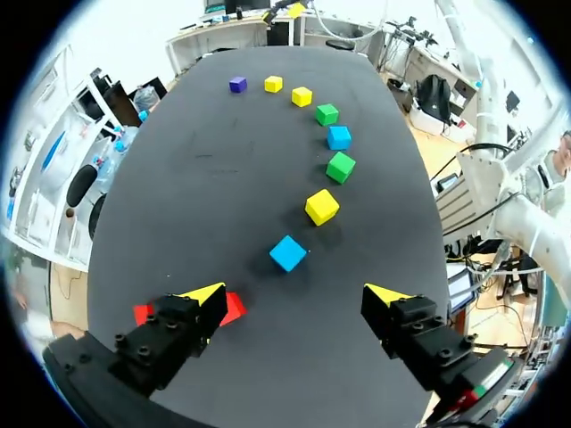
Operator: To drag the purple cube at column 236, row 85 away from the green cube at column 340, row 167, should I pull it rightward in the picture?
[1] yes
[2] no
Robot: 2
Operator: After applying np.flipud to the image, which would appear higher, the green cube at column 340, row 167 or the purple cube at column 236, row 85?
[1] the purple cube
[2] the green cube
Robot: 2
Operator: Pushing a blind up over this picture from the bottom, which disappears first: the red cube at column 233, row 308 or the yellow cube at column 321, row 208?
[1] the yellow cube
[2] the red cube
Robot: 2
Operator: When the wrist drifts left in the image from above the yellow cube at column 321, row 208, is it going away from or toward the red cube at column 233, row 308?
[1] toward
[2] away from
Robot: 1
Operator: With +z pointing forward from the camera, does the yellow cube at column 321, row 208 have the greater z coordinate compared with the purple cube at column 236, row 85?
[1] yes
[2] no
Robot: 2
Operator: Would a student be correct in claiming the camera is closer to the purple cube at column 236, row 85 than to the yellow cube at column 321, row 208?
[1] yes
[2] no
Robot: 2
